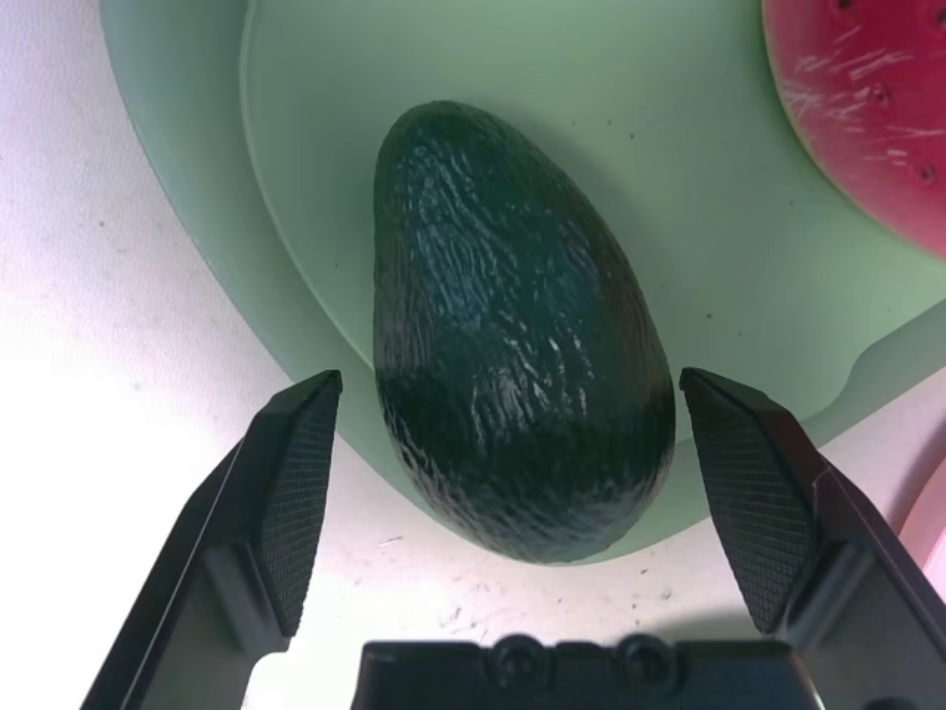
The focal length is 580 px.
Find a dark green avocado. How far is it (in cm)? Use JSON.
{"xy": [523, 373], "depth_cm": 10.0}
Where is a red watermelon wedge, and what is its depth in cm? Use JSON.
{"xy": [859, 65], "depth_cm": 11.7}
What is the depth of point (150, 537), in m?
0.166
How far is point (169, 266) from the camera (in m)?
0.147
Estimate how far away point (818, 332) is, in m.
0.168
